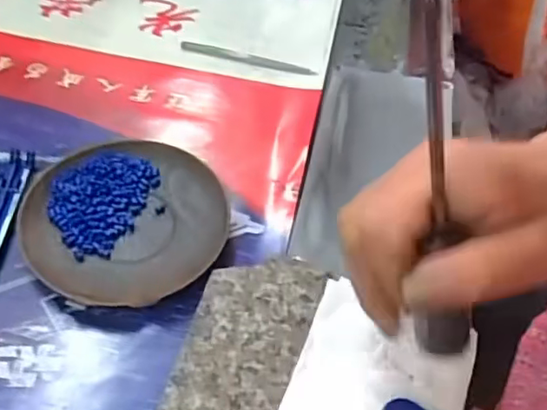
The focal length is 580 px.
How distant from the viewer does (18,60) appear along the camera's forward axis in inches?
17.04

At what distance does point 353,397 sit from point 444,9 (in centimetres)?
37.3

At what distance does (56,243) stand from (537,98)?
117.5cm

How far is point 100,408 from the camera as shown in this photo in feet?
0.913

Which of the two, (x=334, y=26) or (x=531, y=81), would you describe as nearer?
(x=334, y=26)

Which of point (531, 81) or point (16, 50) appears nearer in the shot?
point (16, 50)

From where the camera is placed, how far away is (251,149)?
0.401m

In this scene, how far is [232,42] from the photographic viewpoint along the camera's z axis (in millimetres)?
469

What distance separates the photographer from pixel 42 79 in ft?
1.387

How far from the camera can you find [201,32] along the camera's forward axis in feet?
1.561

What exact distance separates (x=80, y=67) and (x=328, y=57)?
192mm

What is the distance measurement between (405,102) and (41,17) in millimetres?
299

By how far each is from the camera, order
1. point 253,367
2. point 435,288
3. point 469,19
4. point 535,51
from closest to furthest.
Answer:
point 435,288 → point 253,367 → point 535,51 → point 469,19

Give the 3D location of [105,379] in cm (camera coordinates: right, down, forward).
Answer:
(-8.3, 8.6, 28.7)

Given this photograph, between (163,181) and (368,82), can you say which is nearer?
(163,181)

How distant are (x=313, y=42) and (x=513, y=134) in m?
1.052

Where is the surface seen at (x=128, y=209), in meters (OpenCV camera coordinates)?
(-0.086, 0.003, 0.346)

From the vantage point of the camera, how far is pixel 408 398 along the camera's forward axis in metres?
0.270

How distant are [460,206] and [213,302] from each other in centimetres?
13.7

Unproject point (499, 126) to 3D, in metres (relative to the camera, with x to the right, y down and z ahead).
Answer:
(0.521, -0.181, 1.340)

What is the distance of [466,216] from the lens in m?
0.212

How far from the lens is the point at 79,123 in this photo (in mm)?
398

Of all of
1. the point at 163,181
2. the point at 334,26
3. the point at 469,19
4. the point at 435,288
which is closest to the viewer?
the point at 435,288
